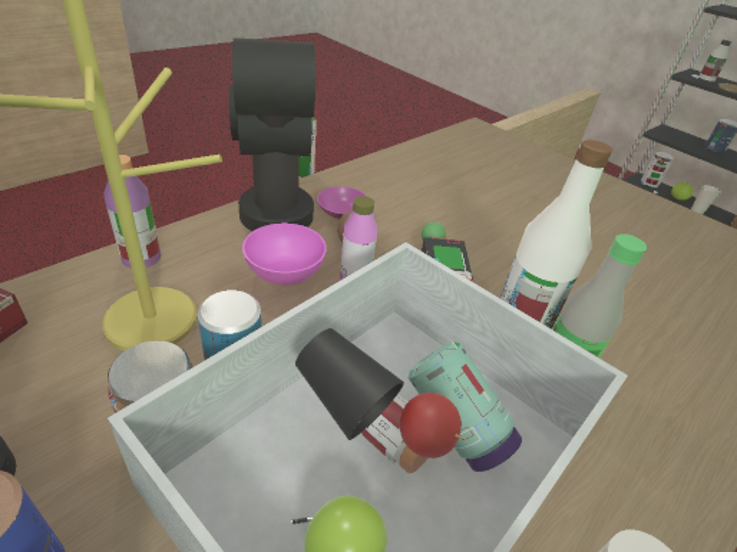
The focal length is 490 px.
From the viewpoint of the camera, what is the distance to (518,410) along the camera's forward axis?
0.61 meters

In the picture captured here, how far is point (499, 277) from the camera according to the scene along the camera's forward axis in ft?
2.68

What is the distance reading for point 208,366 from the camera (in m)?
0.47

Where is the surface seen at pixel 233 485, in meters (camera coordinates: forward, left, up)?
(0.499, 0.138, -0.213)

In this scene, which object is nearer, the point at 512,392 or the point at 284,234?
the point at 512,392

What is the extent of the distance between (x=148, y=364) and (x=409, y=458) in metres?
0.28

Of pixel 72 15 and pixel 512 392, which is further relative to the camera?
pixel 512 392

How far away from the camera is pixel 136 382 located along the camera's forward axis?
464 millimetres

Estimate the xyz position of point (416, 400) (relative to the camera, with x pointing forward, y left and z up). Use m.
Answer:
(0.468, -0.046, -0.119)

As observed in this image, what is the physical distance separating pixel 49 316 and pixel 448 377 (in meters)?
0.53

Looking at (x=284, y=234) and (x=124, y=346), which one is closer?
(x=124, y=346)

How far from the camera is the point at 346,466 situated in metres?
0.53

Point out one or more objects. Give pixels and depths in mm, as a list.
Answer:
- bottle [557, 243]: 549 mm
- cup [347, 382]: 461 mm
- bowl [284, 253]: 791 mm

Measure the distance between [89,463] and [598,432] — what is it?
22.61 inches

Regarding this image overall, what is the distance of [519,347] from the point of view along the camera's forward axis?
587 mm

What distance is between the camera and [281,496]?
1.625ft

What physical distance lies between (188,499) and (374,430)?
0.20 meters

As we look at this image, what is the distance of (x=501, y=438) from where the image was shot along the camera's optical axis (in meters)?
0.50
